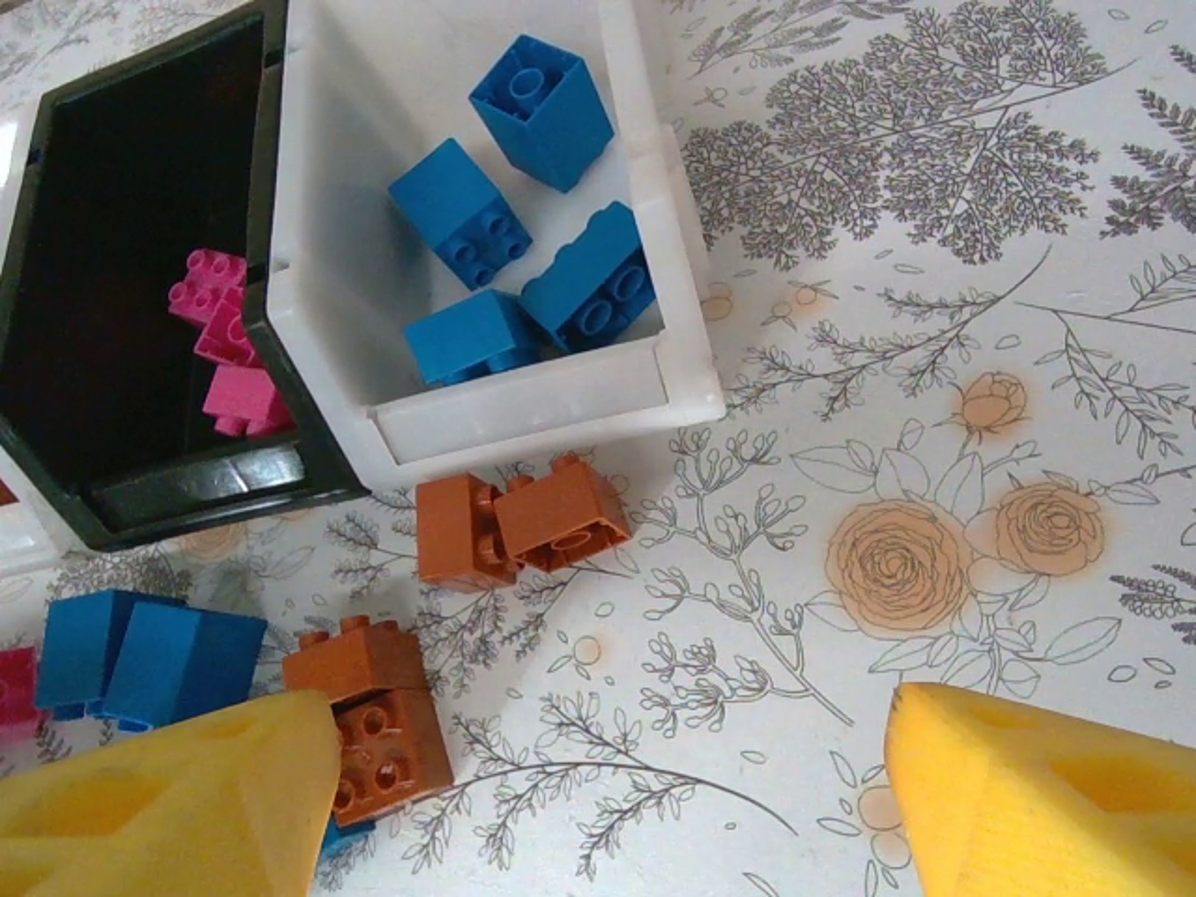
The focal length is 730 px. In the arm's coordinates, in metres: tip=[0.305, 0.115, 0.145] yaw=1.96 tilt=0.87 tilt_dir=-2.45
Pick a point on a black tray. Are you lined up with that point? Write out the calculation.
Black tray: pixel (189, 490)
Where the gripper would land, going straight down: (762, 729)
Offset right in the image ≈ -0.185 m
Offset up in the image ≈ 0.081 m
Image right, in the arm's axes = (cos(yaw), sin(yaw)) = (cos(1.96), sin(1.96)) = (-0.379, 0.925)
Image up, in the arm's axes = (-sin(yaw), cos(yaw)) = (-0.925, -0.379)
Move = offset right * image right + offset up * image up = -0.185 * (-0.379, 0.925) + 0.081 * (-0.925, -0.379) = (-0.005, -0.202) m
Target = tip + move = (0.305, 0.115) + (-0.005, -0.202) = (0.300, -0.087) m
Distance to move = sqrt((-0.005)^2 + (-0.202)^2) = 0.202 m
Lined up (within 0.02 m)? 0.202 >= 0.02, so no
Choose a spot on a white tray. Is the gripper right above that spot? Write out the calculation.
White tray: pixel (544, 417)
Where the gripper would land, going straight down: (762, 729)
Offset right in the image ≈ -0.050 m
Offset up in the image ≈ 0.089 m
Image right, in the arm's axes = (cos(yaw), sin(yaw)) = (cos(1.96), sin(1.96)) = (-0.379, 0.925)
Image up, in the arm's axes = (-sin(yaw), cos(yaw)) = (-0.925, -0.379)
Move = offset right * image right + offset up * image up = -0.050 * (-0.379, 0.925) + 0.089 * (-0.925, -0.379) = (-0.063, -0.080) m
Target = tip + move = (0.305, 0.115) + (-0.063, -0.080) = (0.242, 0.035) m
Distance to move = sqrt((-0.063)^2 + (-0.080)^2) = 0.102 m
Lined up (within 0.02 m)? 0.102 >= 0.02, so no
